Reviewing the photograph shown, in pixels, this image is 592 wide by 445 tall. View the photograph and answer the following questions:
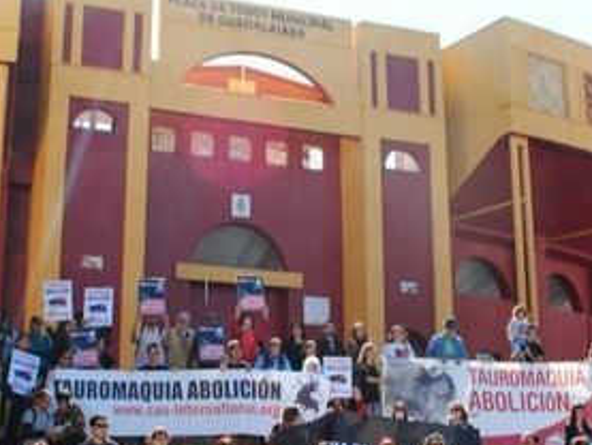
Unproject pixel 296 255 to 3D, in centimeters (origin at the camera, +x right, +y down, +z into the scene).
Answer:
(-1, 79, 2611)

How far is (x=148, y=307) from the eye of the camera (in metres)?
18.4

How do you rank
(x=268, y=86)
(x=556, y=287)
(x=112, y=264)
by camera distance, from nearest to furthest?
(x=112, y=264), (x=268, y=86), (x=556, y=287)

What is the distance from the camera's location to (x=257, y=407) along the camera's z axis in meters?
15.8

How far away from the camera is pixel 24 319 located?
24441mm

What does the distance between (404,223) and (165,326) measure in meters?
9.52

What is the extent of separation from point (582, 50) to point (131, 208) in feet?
41.2

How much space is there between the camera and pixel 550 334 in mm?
30585

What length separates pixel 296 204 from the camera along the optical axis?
26.4 m

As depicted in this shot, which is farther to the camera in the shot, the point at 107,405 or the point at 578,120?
the point at 578,120

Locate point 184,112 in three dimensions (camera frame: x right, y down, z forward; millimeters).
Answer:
(-2540, -2511, 25078)

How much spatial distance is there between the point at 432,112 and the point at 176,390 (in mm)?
13257

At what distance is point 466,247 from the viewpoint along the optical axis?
29.9 metres

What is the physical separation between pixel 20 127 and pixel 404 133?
9151 mm

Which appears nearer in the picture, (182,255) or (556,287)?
(182,255)

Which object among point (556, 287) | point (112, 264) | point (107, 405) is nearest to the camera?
point (107, 405)

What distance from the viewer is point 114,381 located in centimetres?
1600

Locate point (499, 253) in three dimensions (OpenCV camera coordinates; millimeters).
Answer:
(5543, 858, 30600)

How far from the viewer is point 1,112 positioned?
2255 centimetres

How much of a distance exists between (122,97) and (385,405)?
1093 centimetres

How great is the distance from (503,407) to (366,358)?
2371 millimetres

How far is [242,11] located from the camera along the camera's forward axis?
25.9 metres
